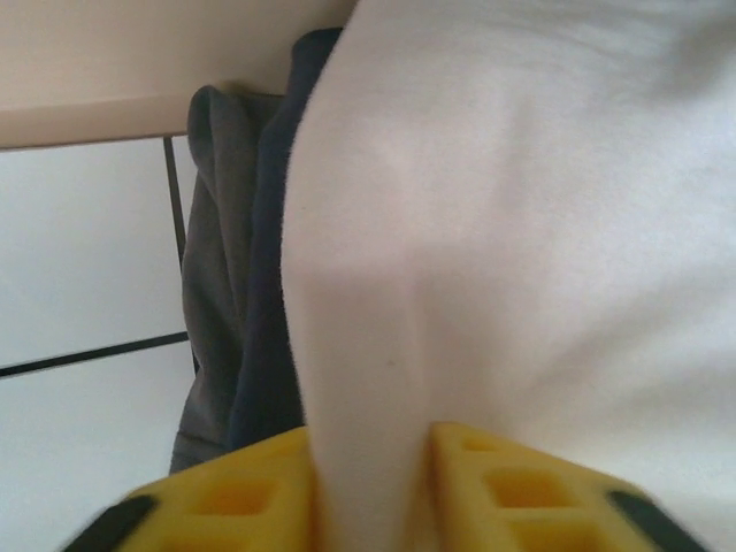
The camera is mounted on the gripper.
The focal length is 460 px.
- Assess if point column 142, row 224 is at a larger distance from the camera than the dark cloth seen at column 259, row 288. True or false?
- True.
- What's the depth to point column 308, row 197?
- 9.7 cm.
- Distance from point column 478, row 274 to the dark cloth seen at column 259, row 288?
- 6.0 cm.
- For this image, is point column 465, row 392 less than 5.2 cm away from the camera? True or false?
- False.
